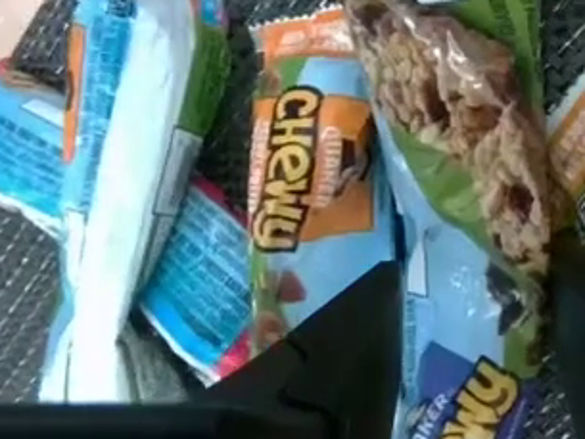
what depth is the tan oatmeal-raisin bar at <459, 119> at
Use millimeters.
Its depth is about 102 millimeters.

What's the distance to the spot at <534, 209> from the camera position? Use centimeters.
Estimated at 9.8 centimeters.

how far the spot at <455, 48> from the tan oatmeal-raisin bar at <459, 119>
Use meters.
My estimate is 0.012 meters.

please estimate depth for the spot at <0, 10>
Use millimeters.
208 millimeters from the camera.

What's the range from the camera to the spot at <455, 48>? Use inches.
Looks like 4.0 inches.

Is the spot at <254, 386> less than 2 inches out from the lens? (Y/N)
N.

